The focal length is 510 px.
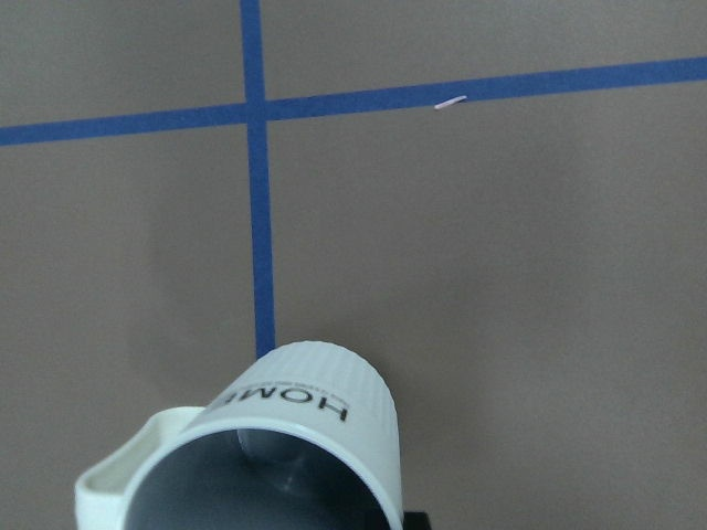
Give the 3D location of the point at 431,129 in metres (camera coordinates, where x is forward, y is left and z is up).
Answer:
(0.236, -0.035, 0.062)

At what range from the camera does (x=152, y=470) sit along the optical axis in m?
0.14

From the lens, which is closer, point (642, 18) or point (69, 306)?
point (642, 18)

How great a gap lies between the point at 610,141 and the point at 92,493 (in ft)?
0.80

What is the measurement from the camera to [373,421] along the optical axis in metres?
0.16

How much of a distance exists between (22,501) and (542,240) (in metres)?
0.30

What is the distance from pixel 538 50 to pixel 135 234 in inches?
8.33

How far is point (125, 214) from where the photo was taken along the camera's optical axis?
259 mm

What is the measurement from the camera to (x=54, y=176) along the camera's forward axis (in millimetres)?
265

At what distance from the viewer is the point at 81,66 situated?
26.2cm

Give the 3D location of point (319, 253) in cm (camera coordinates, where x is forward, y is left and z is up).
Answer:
(24.4, 1.7, 0.5)

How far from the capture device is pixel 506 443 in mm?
231

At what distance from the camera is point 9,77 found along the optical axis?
26.8 centimetres

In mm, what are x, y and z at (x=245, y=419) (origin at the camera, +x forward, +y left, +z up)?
(133, 28, -41)

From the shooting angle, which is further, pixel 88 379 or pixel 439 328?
pixel 88 379

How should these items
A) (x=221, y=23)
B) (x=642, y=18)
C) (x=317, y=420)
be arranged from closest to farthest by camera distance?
(x=317, y=420) → (x=642, y=18) → (x=221, y=23)

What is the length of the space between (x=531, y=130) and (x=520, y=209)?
0.04 m

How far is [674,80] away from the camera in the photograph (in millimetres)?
221

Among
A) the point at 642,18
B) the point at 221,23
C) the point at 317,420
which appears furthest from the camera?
the point at 221,23

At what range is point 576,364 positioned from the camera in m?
0.23

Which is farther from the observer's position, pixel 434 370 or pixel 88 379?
pixel 88 379

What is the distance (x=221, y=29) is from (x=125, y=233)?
0.11 metres

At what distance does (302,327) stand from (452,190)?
96 mm
